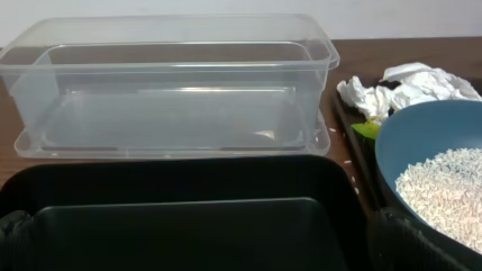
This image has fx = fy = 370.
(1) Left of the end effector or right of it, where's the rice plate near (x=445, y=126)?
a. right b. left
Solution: a
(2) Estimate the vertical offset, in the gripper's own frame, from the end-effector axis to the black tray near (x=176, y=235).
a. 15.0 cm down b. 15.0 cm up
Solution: a
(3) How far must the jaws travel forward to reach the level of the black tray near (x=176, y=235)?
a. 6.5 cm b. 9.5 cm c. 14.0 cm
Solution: c
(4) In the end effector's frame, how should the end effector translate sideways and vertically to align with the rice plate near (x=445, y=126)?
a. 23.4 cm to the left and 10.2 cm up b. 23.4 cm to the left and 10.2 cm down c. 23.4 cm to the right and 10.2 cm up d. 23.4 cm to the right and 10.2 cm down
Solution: d
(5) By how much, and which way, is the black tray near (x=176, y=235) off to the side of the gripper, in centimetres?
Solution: 1.8 cm to the left
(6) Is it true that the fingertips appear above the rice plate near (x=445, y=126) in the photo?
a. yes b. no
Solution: b
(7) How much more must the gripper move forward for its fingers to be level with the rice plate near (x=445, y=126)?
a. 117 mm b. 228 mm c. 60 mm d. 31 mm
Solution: b
